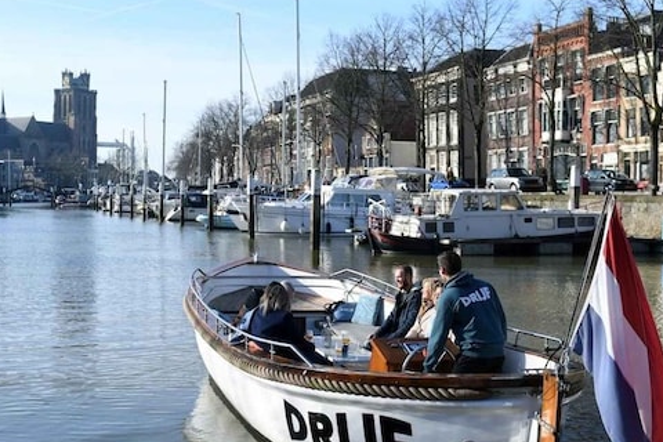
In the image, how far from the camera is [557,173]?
7907cm

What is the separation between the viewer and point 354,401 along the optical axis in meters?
8.94

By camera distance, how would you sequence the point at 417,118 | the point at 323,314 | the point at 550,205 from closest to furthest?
1. the point at 323,314
2. the point at 550,205
3. the point at 417,118

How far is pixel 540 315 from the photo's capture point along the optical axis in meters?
24.4

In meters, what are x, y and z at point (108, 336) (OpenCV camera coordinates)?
(-4.60, 2.38, 20.42)

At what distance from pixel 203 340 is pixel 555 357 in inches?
234

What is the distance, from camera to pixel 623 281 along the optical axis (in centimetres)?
805

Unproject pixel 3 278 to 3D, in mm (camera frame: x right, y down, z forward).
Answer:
(-11292, 1980, 33845)

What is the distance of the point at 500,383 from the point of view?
26.8ft

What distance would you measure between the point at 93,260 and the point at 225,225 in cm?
3230

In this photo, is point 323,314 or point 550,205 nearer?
point 323,314

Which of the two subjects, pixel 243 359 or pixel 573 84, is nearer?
pixel 243 359

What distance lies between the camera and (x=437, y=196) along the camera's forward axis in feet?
159

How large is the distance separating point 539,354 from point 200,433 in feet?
15.2

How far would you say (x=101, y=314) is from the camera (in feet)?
79.1

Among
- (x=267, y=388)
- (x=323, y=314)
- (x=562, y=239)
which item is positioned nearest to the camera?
(x=267, y=388)

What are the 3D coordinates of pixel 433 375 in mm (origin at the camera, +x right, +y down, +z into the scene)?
(843, 1288, 8474)

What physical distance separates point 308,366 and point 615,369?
296cm

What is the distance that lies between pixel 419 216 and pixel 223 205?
94.2ft

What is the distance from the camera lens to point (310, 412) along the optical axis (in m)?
9.72

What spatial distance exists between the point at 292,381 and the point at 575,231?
38.1 meters

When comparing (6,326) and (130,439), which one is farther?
(6,326)

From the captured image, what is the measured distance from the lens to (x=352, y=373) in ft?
29.0
